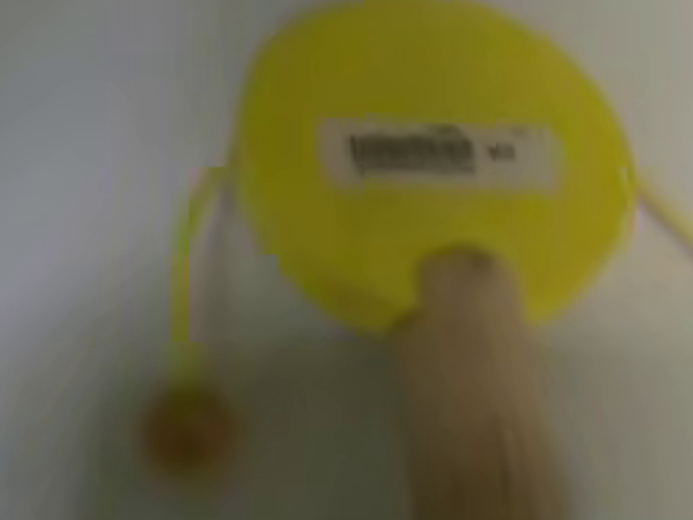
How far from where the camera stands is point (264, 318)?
13.1 cm

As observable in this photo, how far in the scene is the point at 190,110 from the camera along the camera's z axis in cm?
13.8

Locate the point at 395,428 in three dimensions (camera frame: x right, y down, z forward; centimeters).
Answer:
(0.7, 2.4, 12.8)

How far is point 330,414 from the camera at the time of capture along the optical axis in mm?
128

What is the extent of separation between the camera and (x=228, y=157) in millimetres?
137

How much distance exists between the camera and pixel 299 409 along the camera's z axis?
0.418 feet

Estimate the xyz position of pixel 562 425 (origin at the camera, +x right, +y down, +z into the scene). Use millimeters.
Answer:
(33, 25, 131)

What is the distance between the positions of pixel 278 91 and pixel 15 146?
38mm

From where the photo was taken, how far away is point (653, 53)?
14.8cm

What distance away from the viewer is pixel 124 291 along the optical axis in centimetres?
13.0

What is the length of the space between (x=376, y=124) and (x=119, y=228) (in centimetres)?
3.9

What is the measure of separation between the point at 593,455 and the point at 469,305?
3.4 cm

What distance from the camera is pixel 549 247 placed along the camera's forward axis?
0.407ft

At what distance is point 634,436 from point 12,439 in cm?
8.8

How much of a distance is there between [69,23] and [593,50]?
0.082m

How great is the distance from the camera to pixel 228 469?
4.89 inches

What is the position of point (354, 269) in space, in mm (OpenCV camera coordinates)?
(2, 1, 121)

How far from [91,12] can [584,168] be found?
7.6cm
